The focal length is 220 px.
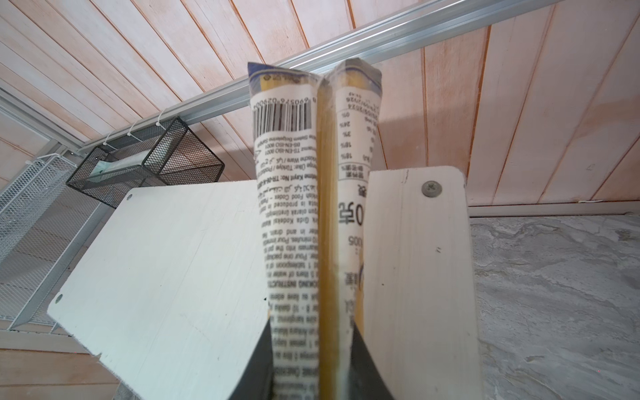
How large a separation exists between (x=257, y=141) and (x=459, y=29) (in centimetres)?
26.0

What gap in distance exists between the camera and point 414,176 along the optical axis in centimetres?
16.9

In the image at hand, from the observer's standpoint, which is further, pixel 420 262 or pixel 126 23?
pixel 126 23

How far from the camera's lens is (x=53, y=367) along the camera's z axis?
0.581 metres

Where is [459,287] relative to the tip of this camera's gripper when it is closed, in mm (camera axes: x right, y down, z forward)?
(87, -4, 28)

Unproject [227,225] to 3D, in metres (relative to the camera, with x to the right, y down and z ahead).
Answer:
(-0.082, 0.029, 0.238)

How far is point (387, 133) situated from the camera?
0.393 metres

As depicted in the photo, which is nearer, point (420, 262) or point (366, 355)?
point (366, 355)

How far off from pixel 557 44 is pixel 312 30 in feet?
0.909

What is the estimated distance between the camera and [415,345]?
0.119 m

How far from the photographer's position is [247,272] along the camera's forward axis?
0.636 feet

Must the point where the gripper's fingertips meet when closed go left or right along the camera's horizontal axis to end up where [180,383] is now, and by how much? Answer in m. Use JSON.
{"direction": "left", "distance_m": 0.092}

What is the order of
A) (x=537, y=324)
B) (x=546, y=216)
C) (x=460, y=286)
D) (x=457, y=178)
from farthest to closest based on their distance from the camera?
(x=546, y=216) → (x=537, y=324) → (x=457, y=178) → (x=460, y=286)

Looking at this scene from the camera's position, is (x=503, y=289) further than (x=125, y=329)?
Yes

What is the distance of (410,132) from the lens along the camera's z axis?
37.8 cm

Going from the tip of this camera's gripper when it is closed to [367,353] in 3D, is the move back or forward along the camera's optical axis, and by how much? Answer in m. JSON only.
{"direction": "back", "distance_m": 0.027}

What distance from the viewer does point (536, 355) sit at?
327mm

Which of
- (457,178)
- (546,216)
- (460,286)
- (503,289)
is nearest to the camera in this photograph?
(460,286)

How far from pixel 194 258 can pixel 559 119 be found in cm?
49.9

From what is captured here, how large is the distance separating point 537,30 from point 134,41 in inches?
21.53

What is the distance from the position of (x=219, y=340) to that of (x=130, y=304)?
14.3 centimetres

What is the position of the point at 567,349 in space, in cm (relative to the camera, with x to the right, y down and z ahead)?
(37.6, 20.4, 31.8)

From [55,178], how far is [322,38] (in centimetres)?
64.7

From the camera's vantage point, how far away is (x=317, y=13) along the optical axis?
27.7 cm

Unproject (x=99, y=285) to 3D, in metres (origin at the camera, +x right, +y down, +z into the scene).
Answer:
(-0.267, 0.109, 0.291)

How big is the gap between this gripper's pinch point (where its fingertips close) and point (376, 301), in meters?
0.064

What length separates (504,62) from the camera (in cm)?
27.0
